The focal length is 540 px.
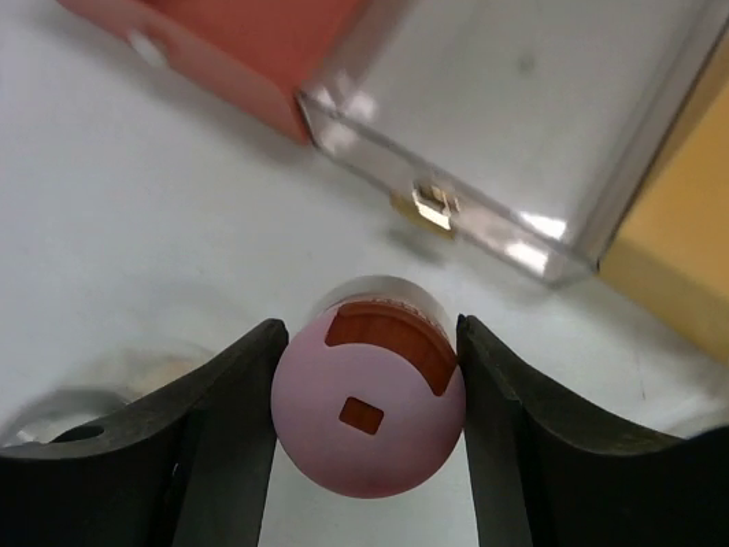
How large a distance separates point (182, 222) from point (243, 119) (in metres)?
0.07

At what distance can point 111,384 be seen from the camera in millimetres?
296

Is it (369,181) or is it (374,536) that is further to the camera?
(369,181)

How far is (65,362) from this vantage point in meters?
0.30

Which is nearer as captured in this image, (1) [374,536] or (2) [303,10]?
(1) [374,536]

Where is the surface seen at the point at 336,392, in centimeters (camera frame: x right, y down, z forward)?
(-0.6, 2.5, 11.6)

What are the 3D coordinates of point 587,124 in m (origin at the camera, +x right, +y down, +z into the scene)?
(0.130, -0.087, 0.306)

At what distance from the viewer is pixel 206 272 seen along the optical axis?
303mm

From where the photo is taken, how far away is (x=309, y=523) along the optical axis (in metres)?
0.28

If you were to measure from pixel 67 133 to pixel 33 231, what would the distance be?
0.06m

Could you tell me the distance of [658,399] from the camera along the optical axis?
11.01 inches

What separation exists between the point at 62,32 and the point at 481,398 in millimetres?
350

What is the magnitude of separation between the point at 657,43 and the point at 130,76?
316 mm

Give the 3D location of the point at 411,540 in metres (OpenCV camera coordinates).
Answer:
(0.024, 0.135, 0.276)

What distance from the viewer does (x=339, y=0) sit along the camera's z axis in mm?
322

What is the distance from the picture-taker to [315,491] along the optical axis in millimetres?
282

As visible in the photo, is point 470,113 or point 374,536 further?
point 470,113

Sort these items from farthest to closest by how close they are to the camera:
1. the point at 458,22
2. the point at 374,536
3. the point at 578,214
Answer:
the point at 458,22 > the point at 578,214 > the point at 374,536

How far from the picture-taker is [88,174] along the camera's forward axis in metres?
0.32

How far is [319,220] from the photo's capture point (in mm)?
305

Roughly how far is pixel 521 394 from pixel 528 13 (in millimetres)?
299

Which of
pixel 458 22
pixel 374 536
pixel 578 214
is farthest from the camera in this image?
pixel 458 22

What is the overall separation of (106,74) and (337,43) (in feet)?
0.50
